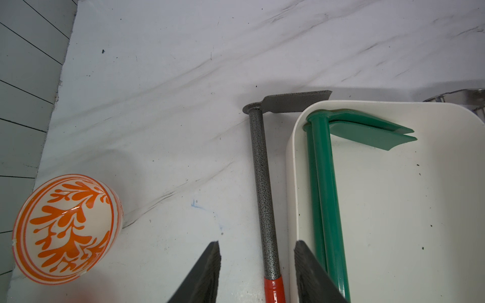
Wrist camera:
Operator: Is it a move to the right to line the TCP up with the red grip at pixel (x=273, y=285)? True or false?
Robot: true
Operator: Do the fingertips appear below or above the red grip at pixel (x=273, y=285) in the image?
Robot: above
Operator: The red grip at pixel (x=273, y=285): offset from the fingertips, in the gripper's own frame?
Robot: 0.032 m right, 0.161 m down, 0.063 m forward
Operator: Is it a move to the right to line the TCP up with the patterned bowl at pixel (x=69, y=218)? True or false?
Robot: false
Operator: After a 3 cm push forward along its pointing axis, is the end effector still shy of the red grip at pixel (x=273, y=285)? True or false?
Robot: true
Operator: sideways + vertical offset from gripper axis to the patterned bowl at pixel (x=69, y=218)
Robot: 0.244 m left, 0.091 m down
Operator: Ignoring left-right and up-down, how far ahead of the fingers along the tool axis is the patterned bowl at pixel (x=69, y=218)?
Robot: 0.106 m
